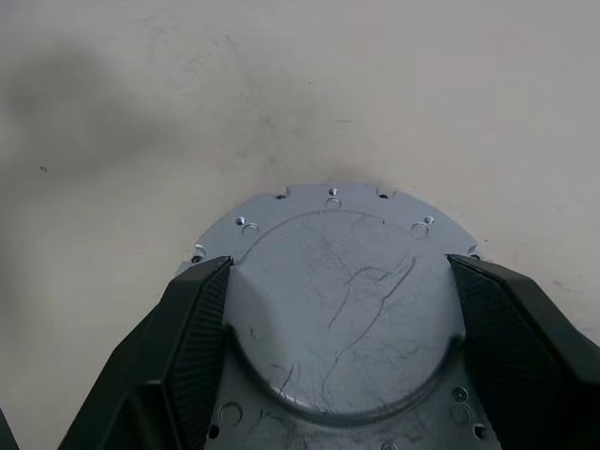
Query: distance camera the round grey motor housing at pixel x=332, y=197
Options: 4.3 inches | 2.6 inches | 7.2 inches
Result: 4.3 inches
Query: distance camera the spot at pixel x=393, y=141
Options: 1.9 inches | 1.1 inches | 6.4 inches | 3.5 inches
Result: 6.4 inches
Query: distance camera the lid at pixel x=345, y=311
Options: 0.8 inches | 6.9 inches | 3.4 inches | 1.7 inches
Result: 3.4 inches
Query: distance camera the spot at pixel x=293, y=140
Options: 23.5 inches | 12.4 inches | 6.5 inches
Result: 6.5 inches
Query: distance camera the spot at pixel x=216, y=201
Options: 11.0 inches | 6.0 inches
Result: 6.0 inches
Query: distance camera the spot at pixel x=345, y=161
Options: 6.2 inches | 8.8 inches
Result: 6.2 inches
